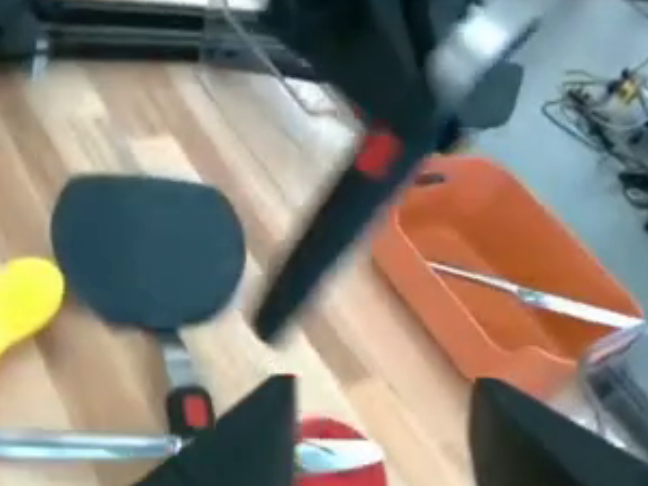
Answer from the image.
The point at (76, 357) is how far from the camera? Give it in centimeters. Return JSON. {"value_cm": 41.3}
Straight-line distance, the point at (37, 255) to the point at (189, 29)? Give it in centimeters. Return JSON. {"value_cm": 33.7}
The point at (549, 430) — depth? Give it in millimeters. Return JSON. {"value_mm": 83}
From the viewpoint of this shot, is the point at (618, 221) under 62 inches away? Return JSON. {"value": false}
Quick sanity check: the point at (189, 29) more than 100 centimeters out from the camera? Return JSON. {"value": false}
